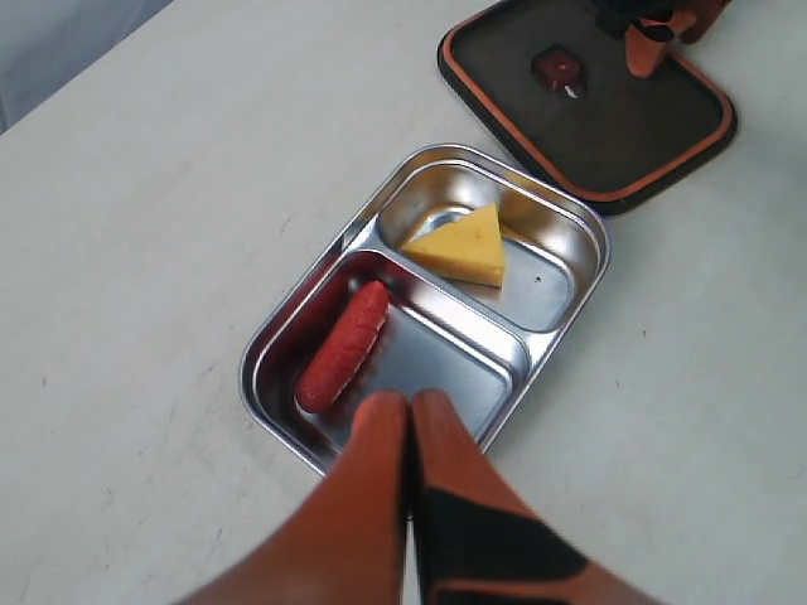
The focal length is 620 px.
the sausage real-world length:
9.6 centimeters
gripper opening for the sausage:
3.0 centimeters
